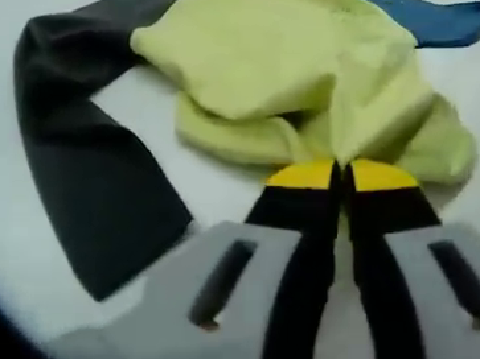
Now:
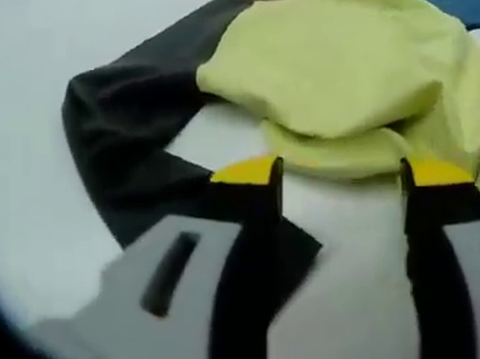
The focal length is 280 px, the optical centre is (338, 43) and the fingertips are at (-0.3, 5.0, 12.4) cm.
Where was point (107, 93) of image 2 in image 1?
[58, 37]
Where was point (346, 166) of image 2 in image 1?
[239, 149]
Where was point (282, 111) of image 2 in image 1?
[195, 85]
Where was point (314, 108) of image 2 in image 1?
[225, 88]
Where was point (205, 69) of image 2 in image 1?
[141, 33]
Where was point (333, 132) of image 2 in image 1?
[235, 114]
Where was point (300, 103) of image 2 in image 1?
[215, 81]
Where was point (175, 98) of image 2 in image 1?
[112, 54]
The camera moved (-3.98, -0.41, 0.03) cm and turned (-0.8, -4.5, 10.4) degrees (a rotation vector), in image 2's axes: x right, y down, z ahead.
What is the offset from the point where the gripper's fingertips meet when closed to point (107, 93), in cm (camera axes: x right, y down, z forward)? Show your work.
Match in image 1: (58, 37)
Lens distortion: too large to triangulate
Depth ~ 15.9 cm
Right of the camera ~ -17.9 cm
Down from the camera ~ 3.8 cm
From the fingertips = (right, down, depth) - fingertips = (-17.9, 3.8, 15.9) - (-0.3, 5.0, 12.4) = (-17.6, -1.2, 3.5) cm
Would closing now pinch that exact spot? no
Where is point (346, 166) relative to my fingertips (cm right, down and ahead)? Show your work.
Match in image 1: (239, 149)
Lens distortion: too large to triangulate
Depth ~ 15.6 cm
Right of the camera ~ 0.5 cm
Down from the camera ~ 7.4 cm
From the fingertips = (right, down, depth) - fingertips = (0.5, 7.4, 15.6) - (-0.3, 5.0, 12.4) = (0.8, 2.4, 3.2) cm
Would closing now pinch that exact spot? no
